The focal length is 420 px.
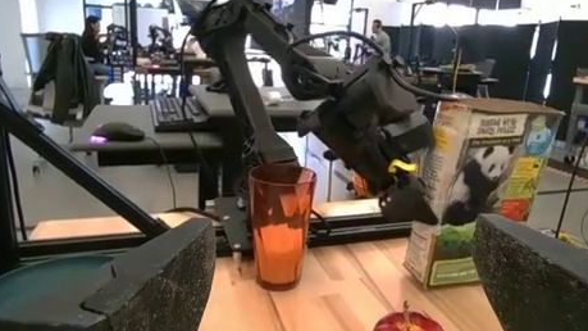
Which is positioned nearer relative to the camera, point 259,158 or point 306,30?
point 259,158

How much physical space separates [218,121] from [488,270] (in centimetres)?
102.4

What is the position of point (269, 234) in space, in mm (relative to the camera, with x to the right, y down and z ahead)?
(-31, 90, 552)

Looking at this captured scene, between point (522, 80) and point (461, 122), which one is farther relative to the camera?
point (522, 80)

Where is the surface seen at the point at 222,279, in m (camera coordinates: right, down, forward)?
(-0.099, 0.158, 0.587)

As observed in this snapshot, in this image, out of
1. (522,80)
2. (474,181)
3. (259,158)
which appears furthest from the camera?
(522,80)

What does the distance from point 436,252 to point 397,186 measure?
12.7cm

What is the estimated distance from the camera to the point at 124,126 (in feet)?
3.47

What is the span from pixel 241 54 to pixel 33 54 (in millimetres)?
3851

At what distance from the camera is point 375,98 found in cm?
45.9

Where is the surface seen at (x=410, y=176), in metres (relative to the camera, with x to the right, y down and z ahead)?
(0.139, 0.013, 0.489)

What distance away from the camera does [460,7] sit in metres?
4.88

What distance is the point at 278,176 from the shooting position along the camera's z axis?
58.1 cm

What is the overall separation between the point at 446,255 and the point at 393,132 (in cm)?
19.4

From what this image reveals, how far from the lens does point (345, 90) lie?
485mm

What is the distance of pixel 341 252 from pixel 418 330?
12.36 inches

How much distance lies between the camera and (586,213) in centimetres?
311.1

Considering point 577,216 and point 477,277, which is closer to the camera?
point 477,277

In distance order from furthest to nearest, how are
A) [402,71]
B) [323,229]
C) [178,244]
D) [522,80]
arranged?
[522,80] → [323,229] → [402,71] → [178,244]

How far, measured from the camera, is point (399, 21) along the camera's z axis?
4943 mm

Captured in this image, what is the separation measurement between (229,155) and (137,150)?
22.4 cm

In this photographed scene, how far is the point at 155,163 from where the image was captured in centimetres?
104.6

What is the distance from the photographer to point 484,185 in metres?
0.55
